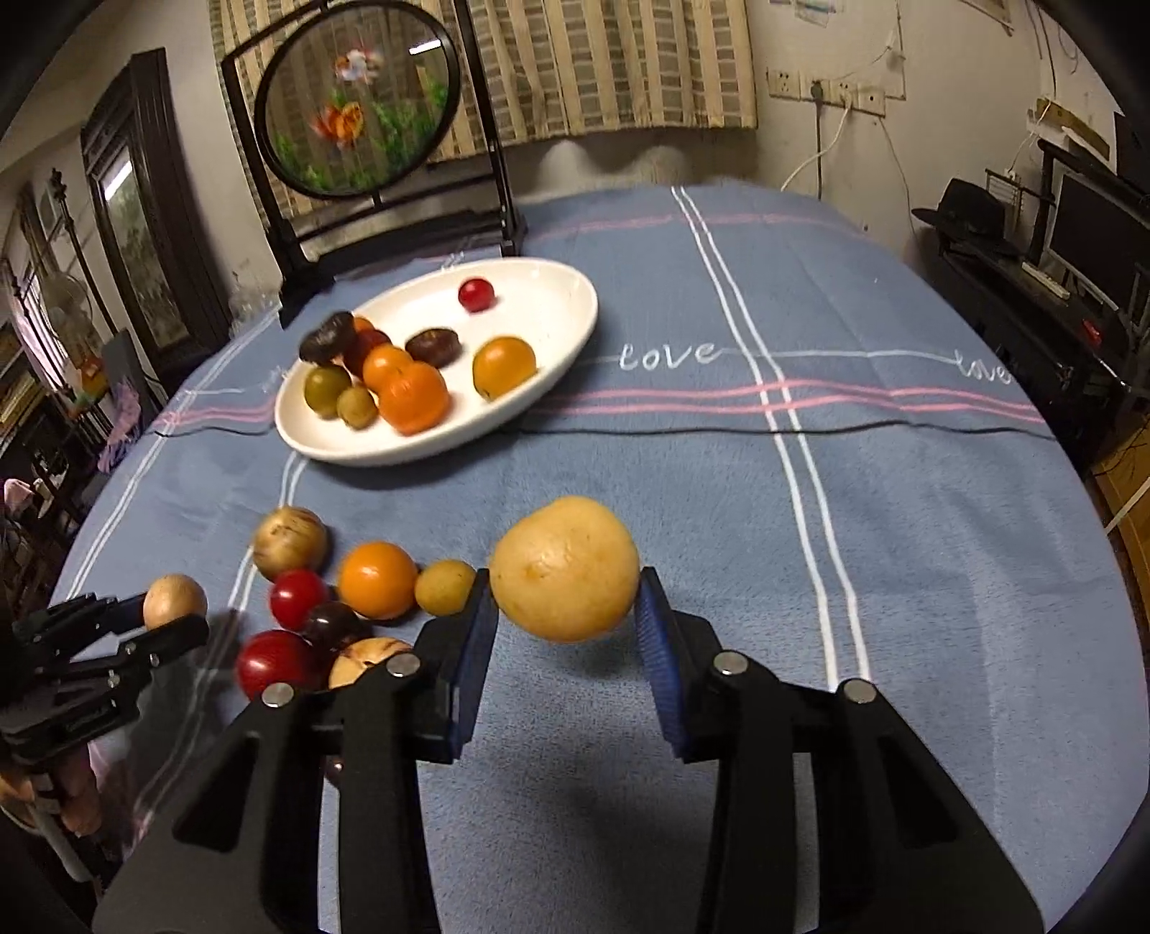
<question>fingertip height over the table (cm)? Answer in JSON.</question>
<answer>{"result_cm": 4.6}</answer>
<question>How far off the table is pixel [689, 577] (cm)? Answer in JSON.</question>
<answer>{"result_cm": 0.0}</answer>
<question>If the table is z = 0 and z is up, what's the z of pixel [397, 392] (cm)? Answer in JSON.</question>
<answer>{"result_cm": 3.2}</answer>
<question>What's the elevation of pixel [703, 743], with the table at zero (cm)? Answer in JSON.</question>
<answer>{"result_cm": 8.4}</answer>
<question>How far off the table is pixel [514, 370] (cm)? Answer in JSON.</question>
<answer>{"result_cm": 2.4}</answer>
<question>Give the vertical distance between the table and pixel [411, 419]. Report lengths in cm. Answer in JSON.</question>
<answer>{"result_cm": 1.7}</answer>
